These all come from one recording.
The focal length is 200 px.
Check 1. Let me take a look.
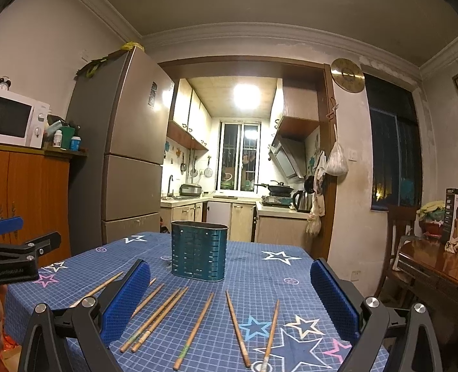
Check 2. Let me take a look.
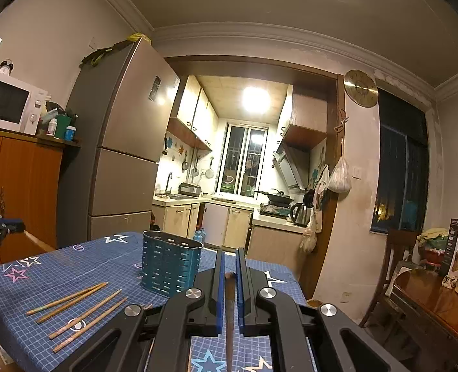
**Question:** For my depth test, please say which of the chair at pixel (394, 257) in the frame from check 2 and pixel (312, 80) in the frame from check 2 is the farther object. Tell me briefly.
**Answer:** Pixel (312, 80) in the frame from check 2 lies farther out.

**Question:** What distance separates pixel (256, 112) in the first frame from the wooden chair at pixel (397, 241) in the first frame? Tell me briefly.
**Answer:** I get 2.98 m.

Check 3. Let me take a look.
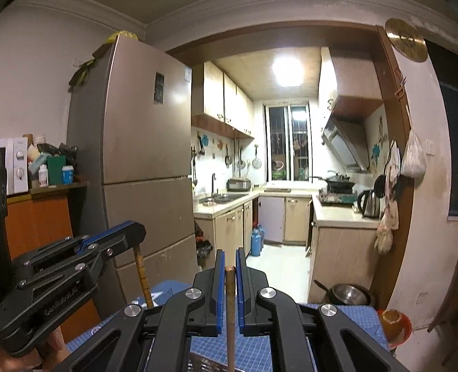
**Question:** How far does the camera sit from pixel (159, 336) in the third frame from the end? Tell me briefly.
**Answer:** Close to 0.23 m.

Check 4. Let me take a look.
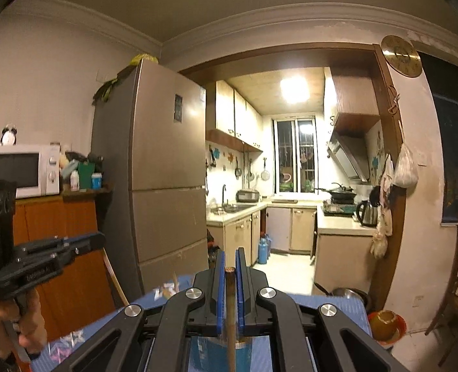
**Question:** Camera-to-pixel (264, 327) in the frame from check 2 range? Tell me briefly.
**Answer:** The depth is 0.06 m.

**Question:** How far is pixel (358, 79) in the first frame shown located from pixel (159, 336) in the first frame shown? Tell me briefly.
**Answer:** Looks like 2.10 m.

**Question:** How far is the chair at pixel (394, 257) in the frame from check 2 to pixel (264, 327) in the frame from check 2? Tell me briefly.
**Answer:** About 1.83 m apart.

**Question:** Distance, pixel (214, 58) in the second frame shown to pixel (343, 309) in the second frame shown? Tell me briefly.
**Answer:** 2.44 m

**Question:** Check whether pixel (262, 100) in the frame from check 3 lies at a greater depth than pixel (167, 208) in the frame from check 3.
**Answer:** yep

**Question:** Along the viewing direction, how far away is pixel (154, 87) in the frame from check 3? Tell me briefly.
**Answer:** It's 0.86 m away.

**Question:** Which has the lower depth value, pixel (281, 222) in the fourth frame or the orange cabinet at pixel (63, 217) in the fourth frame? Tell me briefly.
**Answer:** The orange cabinet at pixel (63, 217) in the fourth frame is in front.

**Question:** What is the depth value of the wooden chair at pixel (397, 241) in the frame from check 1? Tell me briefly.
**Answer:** Estimated at 1.21 m.

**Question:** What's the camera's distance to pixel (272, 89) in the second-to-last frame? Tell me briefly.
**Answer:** Roughly 2.71 m from the viewpoint.

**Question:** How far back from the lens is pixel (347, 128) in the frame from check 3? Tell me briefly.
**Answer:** About 1.66 m from the camera.

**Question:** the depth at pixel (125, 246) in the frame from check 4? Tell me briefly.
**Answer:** The camera is 0.90 m from pixel (125, 246) in the frame from check 4.

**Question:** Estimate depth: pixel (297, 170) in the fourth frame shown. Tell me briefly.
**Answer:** Its depth is about 3.38 m.

